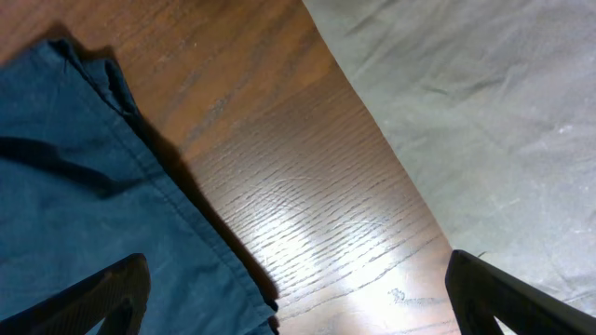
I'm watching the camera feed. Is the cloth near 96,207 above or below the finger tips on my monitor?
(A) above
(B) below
A
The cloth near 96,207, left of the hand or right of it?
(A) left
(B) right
A
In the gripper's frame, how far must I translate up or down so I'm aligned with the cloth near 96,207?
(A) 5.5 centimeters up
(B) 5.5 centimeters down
B
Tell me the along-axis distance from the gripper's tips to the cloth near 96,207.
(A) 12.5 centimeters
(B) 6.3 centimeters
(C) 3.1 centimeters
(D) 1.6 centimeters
A
